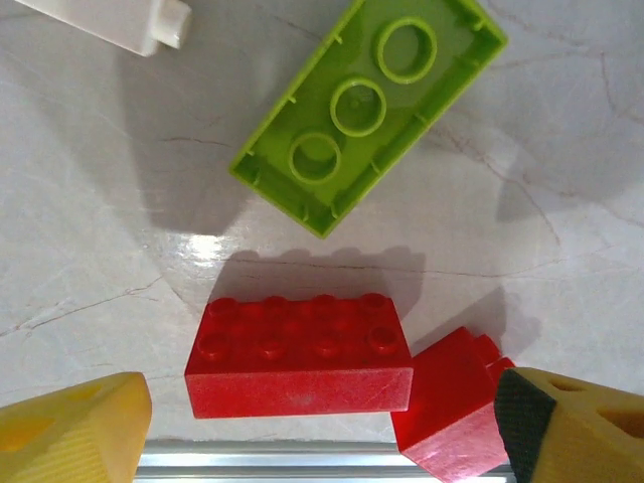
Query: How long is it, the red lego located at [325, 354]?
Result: 6.1 cm
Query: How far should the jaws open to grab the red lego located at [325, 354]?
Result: 3.3 cm
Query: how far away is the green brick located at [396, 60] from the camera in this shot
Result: 9.2 cm
